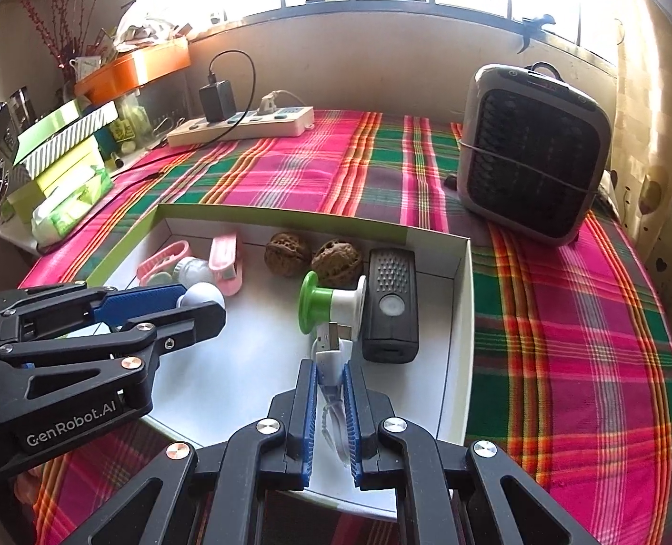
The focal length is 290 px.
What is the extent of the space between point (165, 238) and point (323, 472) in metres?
0.220

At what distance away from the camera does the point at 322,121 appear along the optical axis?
415 millimetres

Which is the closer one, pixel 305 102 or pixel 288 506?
pixel 288 506

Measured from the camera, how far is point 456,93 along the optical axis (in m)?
0.415

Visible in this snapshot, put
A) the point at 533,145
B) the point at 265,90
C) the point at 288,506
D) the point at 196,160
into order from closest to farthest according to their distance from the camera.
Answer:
the point at 288,506, the point at 533,145, the point at 196,160, the point at 265,90

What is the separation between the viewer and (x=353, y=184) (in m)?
0.266

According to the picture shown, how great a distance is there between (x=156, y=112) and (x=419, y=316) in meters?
0.638

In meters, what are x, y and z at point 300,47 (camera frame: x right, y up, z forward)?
(-0.062, 0.431, 0.433)

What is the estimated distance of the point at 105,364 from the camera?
66 millimetres

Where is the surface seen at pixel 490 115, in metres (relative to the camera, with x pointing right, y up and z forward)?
(0.108, 0.112, 0.163)

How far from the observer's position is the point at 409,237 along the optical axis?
0.167 meters

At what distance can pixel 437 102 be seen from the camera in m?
0.439

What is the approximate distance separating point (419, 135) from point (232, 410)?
0.389 meters

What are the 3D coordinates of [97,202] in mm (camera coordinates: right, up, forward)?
(-346, 112, 314)

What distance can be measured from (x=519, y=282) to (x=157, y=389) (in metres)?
0.242

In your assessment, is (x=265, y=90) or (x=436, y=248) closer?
(x=436, y=248)

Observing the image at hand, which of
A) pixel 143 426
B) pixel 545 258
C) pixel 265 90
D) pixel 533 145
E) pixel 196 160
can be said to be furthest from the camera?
pixel 265 90

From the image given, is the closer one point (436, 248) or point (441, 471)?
point (441, 471)

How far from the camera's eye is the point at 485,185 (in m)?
0.198

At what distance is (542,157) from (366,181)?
0.162 metres

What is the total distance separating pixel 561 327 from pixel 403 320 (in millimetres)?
119

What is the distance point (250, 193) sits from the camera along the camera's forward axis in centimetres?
26.5

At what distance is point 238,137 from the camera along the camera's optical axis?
38.7 cm
